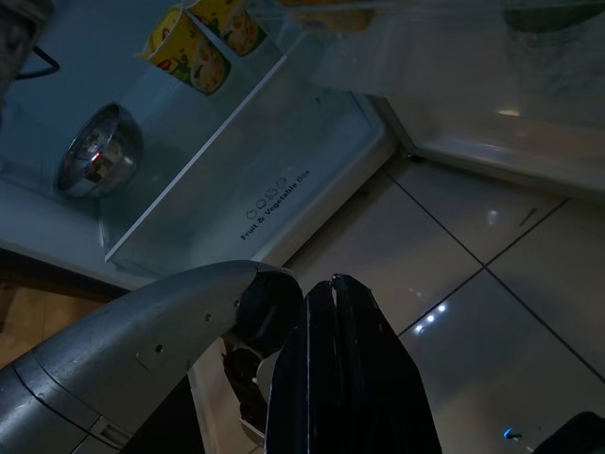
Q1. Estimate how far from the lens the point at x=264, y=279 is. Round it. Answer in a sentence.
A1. The camera sees the point at x=264, y=279 at a depth of 0.40 m.

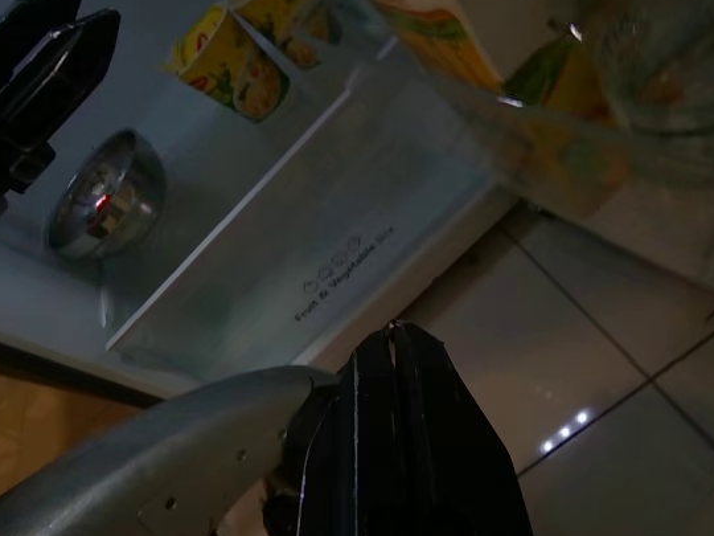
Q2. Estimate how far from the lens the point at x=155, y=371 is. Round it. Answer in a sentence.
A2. The camera sees the point at x=155, y=371 at a depth of 0.64 m.

